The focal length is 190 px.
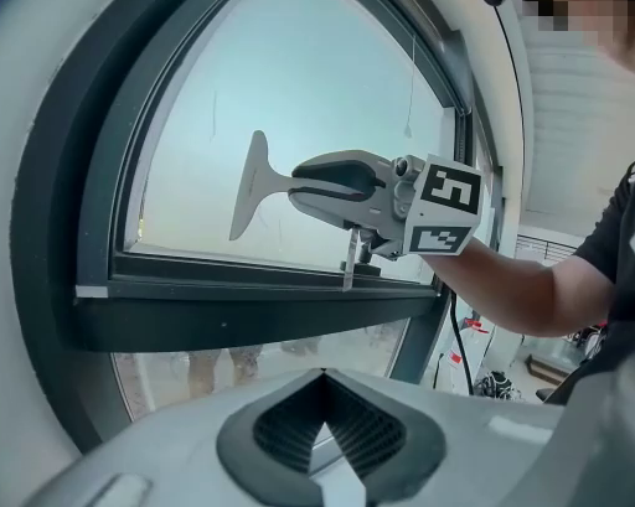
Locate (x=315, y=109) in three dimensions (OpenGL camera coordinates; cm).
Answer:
(-0.4, 26.2, -30.1)

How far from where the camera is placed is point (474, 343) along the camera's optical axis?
3.379ft

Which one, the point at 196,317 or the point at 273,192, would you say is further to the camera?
the point at 273,192

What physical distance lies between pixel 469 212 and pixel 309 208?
15.8 cm

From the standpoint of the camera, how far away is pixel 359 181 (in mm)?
213

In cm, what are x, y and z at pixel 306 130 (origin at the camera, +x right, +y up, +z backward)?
(-1.9, 21.4, -30.0)

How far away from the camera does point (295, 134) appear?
0.290 meters

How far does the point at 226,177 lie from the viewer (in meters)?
0.242

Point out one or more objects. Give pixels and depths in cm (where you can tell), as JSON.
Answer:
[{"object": "glass", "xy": [293, 92]}, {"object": "squeegee", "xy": [253, 185], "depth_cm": 21.8}]

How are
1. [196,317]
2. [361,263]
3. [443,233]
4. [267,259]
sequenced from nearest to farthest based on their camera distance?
[443,233] < [196,317] < [267,259] < [361,263]

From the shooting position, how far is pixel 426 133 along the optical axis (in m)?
0.533

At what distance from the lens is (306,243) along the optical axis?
332 mm

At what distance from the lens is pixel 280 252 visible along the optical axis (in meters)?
0.304

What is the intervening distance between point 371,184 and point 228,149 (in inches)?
7.85

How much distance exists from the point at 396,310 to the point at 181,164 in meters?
0.513

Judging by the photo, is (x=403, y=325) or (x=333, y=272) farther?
(x=403, y=325)

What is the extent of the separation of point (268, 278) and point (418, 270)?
584mm

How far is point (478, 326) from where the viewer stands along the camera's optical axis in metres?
1.050
